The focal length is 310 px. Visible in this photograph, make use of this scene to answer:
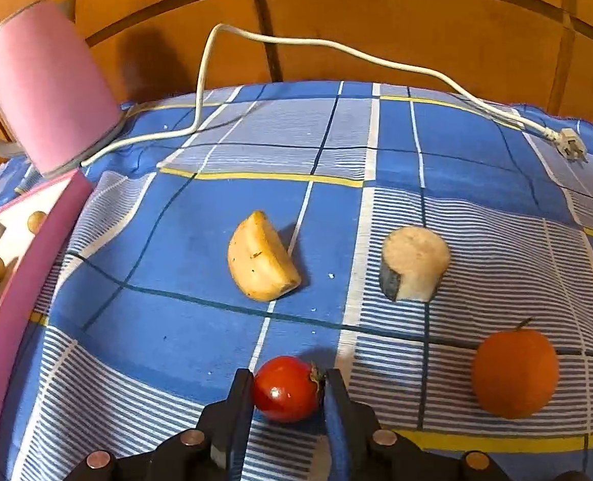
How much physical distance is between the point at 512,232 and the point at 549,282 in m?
0.041

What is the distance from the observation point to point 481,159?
0.220 meters

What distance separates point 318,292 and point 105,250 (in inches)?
5.66

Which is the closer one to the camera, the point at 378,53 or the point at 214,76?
the point at 378,53

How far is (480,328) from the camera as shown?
0.424ft

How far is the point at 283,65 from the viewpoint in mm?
377

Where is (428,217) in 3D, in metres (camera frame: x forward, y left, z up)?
(0.183, -0.081, 0.016)

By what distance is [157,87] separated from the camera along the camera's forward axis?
420 mm

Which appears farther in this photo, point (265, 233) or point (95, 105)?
point (95, 105)

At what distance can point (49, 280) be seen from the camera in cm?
18.1

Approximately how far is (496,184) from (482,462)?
202 millimetres

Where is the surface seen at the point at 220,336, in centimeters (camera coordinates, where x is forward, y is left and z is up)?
(14.1, 3.6, -4.5)

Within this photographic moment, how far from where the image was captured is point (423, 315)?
13.9 cm

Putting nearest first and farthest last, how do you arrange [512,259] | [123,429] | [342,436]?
[342,436]
[123,429]
[512,259]

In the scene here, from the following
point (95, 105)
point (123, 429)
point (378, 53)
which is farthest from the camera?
point (378, 53)

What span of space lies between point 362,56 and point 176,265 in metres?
0.282

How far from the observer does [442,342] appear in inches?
4.99

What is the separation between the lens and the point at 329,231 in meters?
0.182

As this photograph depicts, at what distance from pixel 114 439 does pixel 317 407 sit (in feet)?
0.307

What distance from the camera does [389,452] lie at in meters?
0.064

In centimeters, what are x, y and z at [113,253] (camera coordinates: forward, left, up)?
(18.4, 12.2, -0.5)

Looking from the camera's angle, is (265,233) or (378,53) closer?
(265,233)

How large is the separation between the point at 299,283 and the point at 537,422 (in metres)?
0.134
